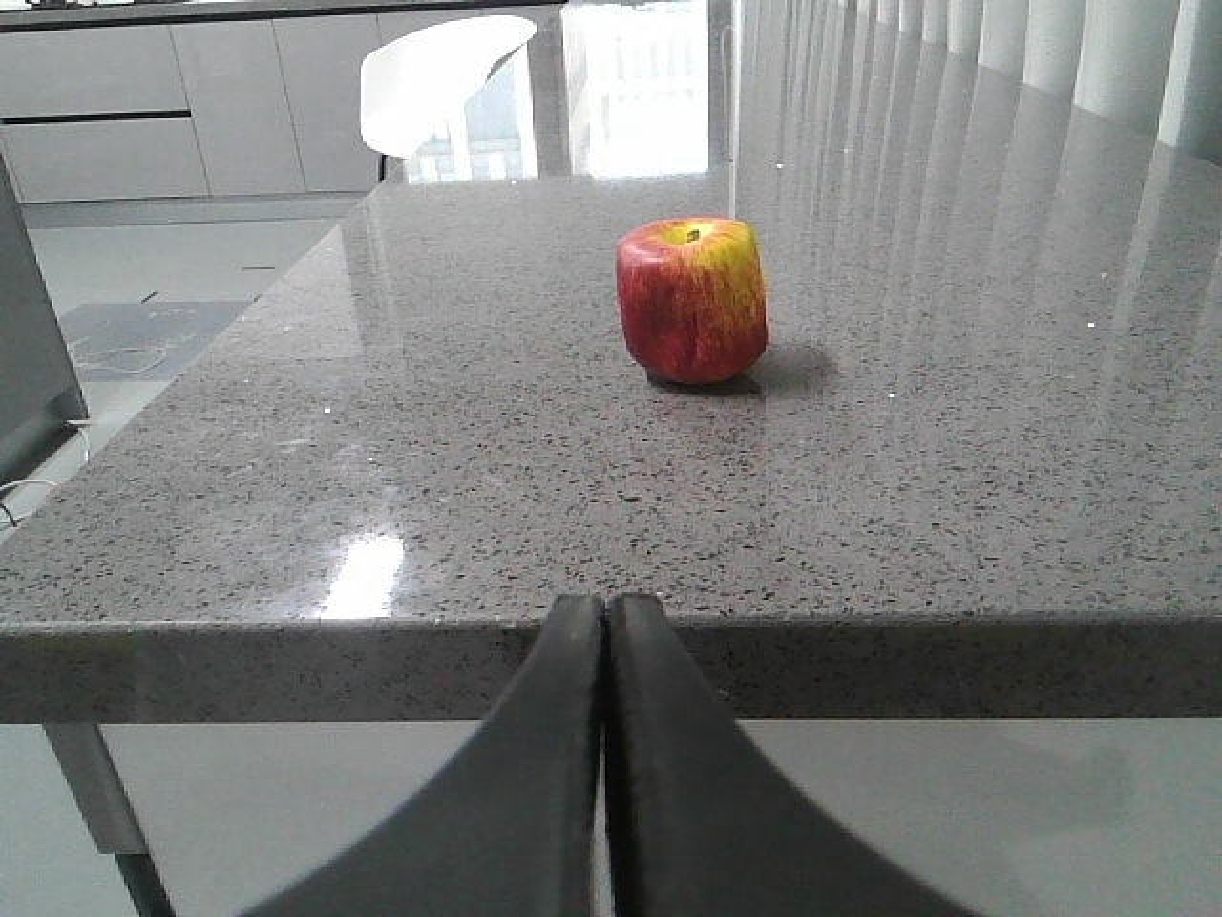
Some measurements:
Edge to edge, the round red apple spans 6.2 centimetres.
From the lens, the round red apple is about 38.6 centimetres away.
